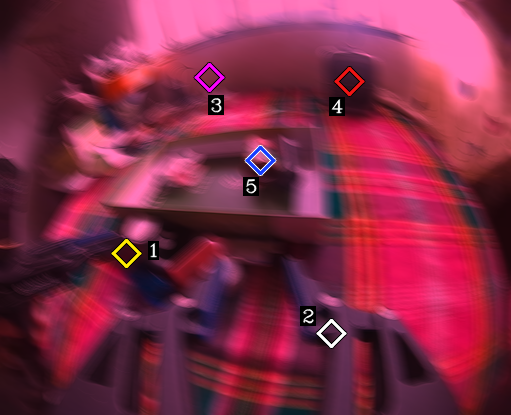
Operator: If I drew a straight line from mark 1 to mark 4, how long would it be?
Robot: About 44.5 centimetres, straight-line.
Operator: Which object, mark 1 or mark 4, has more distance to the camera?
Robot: Looks like mark 4.
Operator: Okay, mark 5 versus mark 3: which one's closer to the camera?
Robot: Mark 5 is nearer.
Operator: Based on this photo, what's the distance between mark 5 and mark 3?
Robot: ~54.5 centimetres
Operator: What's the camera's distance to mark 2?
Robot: About 6.1 centimetres.
